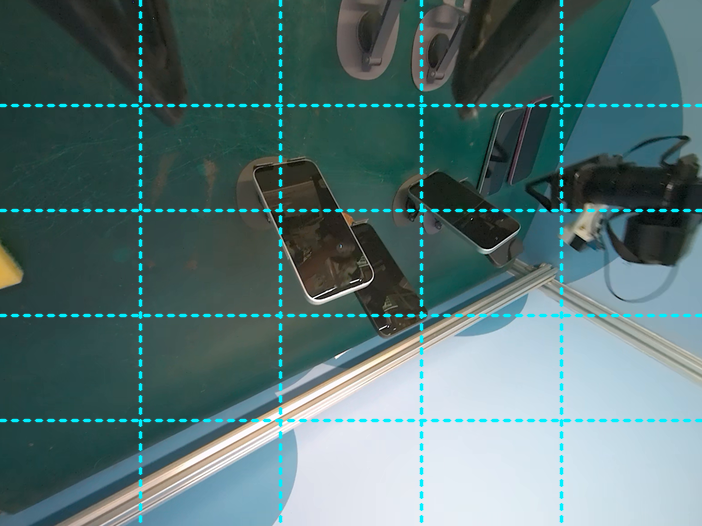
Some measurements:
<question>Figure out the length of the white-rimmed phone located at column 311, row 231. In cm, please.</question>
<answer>14.9</answer>
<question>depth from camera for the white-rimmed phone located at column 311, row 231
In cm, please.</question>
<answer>28.7</answer>
